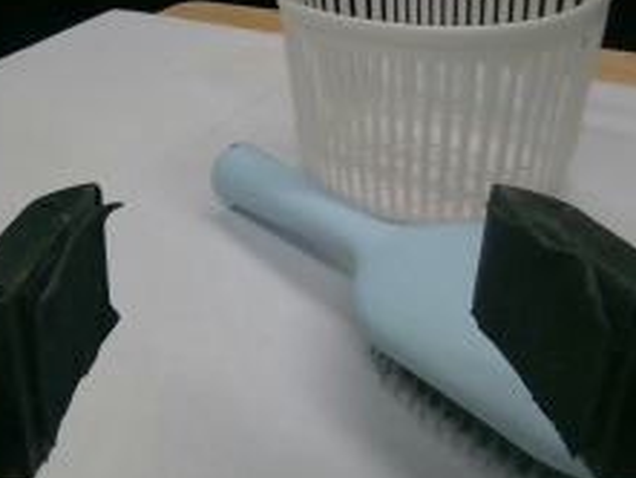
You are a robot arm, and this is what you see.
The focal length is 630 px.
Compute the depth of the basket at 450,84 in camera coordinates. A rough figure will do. Depth: 9 inches.
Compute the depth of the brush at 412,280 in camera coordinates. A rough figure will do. Depth: 8 inches.
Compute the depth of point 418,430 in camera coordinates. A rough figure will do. Depth: 8 inches.
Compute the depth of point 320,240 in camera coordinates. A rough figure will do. Depth: 10 inches.
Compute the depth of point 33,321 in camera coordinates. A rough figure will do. Depth: 3 inches.
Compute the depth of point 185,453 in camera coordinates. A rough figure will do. Depth: 8 inches.
